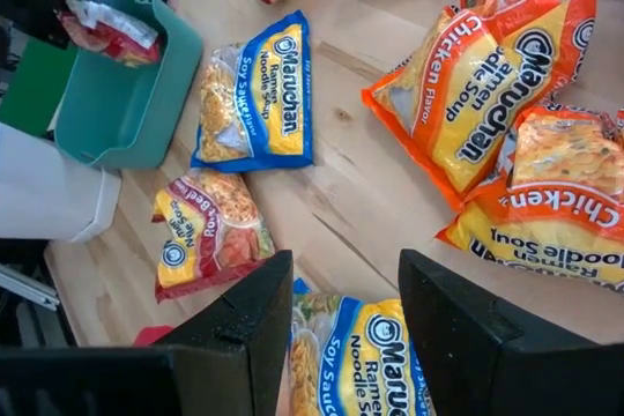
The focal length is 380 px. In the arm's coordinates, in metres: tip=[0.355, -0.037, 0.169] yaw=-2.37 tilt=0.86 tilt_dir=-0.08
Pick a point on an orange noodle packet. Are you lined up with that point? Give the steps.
Orange noodle packet: pixel (577, 213)
Where the gripper would land if lowered vertically: (494, 286)
Offset right in the image ≈ 0.051 m
Offset up in the image ≈ 0.031 m
Image right, in the arm's axes = (cos(yaw), sin(yaw)) = (cos(-2.37), sin(-2.37)) = (-0.717, -0.697)
Image up, in the arm's axes = (-sin(yaw), cos(yaw)) = (0.697, -0.717)
Move = offset right · image right + offset up · image up = 0.051 · (-0.717, -0.697) + 0.031 · (0.697, -0.717) = (-0.015, -0.058) m
Target = tip + move = (0.355, -0.037) + (-0.015, -0.058) = (0.340, -0.095) m
Distance to move = √((-0.015)² + (-0.058)²) = 0.060 m
Lined up (within 0.02 m)? 0.060 ≥ 0.02, so no
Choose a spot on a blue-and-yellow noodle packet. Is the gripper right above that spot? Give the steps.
Blue-and-yellow noodle packet: pixel (255, 133)
Where the gripper would land if lowered vertically: (494, 286)
Offset right in the image ≈ -0.176 m
Offset up in the image ≈ 0.136 m
Image right, in the arm's axes = (cos(yaw), sin(yaw)) = (cos(-2.37), sin(-2.37)) = (-0.717, -0.697)
Image up, in the arm's axes = (-sin(yaw), cos(yaw)) = (0.697, -0.717)
Move = offset right · image right + offset up · image up = -0.176 · (-0.717, -0.697) + 0.136 · (0.697, -0.717) = (0.221, 0.025) m
Target = tip + move = (0.355, -0.037) + (0.221, 0.025) = (0.576, -0.012) m
Distance to move = √(0.221² + 0.025²) = 0.222 m
Lined up (within 0.02 m)? 0.222 ≥ 0.02, so no
